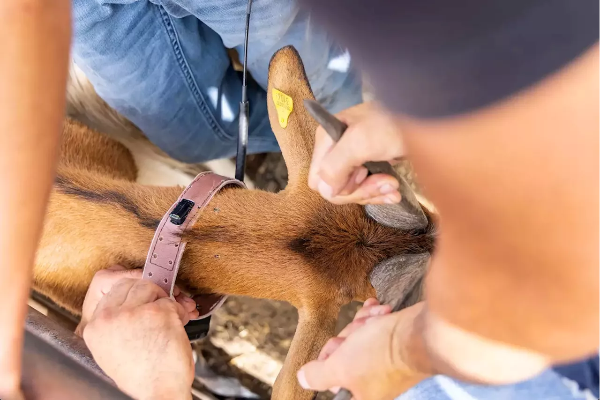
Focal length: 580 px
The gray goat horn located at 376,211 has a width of 1.9 in.
